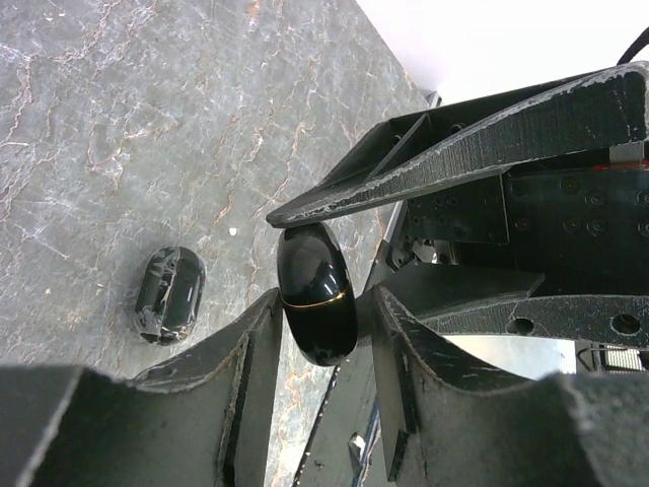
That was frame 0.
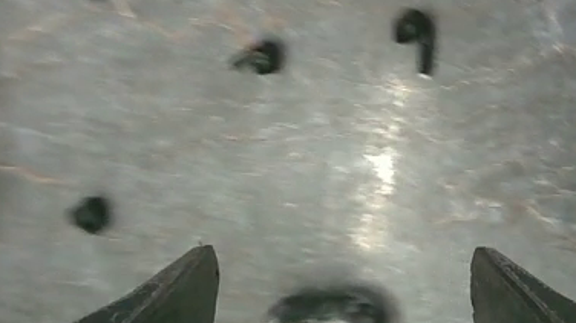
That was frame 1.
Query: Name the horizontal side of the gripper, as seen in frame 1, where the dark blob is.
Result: Right
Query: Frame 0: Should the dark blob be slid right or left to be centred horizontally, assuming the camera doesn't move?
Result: Right
